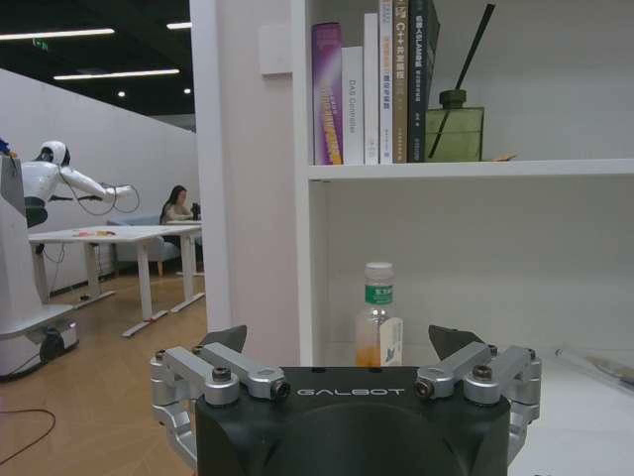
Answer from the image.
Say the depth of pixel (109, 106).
Maybe 191.1 inches.
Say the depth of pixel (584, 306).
Maybe 29.0 inches.
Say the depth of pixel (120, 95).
Maybe 251.6 inches.
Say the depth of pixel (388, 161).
Maybe 22.2 inches.
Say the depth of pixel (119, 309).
Maybe 142.3 inches.
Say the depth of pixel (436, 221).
Maybe 29.5 inches.
